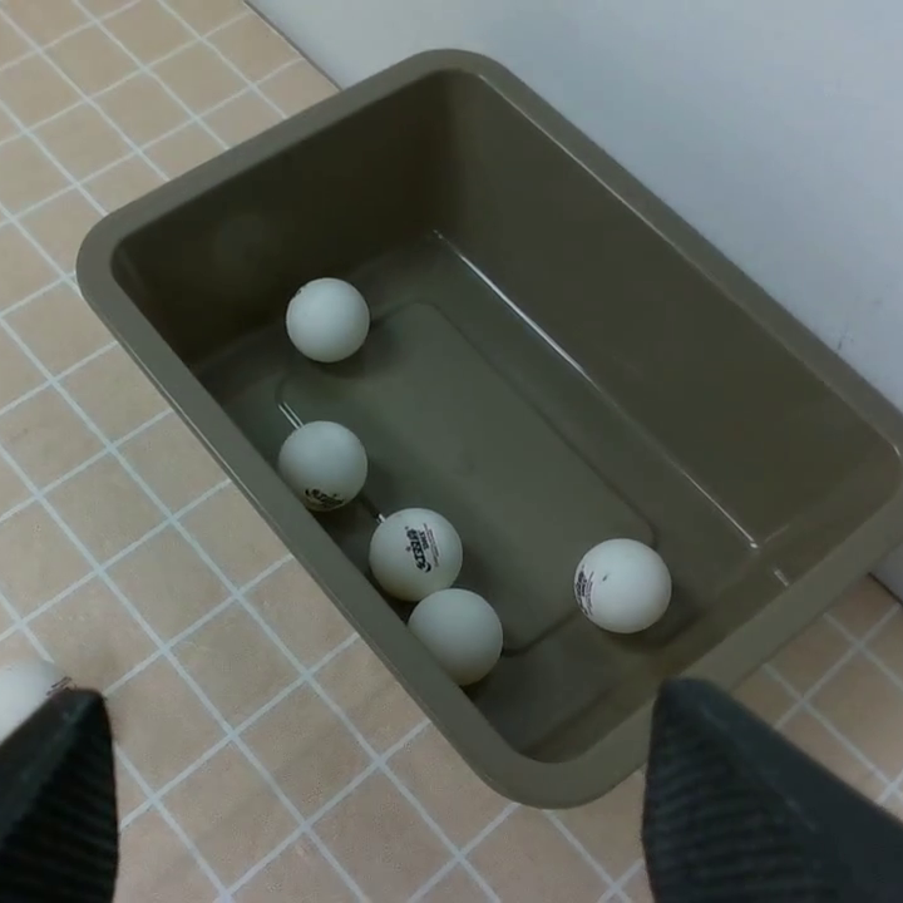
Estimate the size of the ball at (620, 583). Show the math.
True size ≈ 4.0 cm
Edge pixels: (588, 551), (657, 620)
Size in the image = √((657 − 588)² + (620 − 551)²) = 98 px
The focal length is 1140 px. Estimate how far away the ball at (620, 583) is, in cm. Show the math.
Depth = focal length × true size ÷ size in the image = 1140 × 4.0 ÷ 98 = 46.5 cm
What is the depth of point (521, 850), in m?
0.452
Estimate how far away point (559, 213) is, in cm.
52.8
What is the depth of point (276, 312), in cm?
56.7
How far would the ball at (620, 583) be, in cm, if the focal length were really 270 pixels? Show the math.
Depth = focal length × true size ÷ size in the image = 270 × 4.0 ÷ 98 = 11.0 cm
